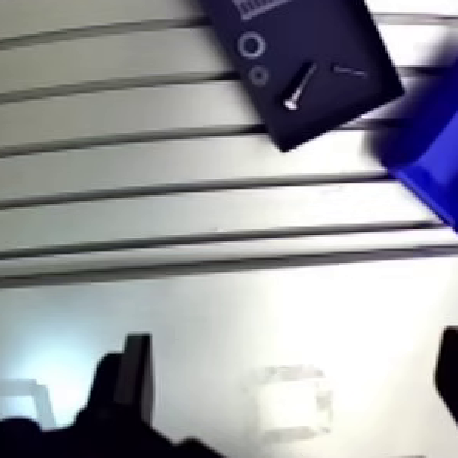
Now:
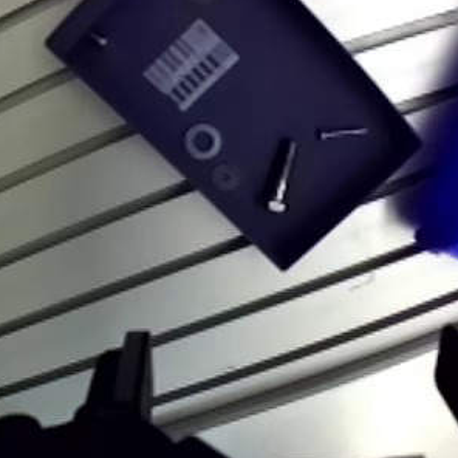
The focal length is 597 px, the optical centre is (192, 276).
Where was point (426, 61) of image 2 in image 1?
[420, 44]
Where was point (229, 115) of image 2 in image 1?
[275, 33]
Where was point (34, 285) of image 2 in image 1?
[85, 117]
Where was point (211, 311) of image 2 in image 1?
[215, 177]
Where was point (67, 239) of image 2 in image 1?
[124, 88]
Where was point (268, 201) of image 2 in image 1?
[285, 99]
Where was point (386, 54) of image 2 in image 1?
[395, 30]
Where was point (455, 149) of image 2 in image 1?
[427, 108]
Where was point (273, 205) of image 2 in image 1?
[287, 102]
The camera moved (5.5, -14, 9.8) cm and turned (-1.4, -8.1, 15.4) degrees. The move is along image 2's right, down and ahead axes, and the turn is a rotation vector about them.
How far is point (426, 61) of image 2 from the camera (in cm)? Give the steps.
Same point in image 1: (420, 44)
Lens distortion: too large to triangulate
Estimated depth ~ 35.5 cm
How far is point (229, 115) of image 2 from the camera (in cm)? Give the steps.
Same point in image 1: (275, 33)
Lens distortion: too large to triangulate
Estimated depth ~ 36.7 cm
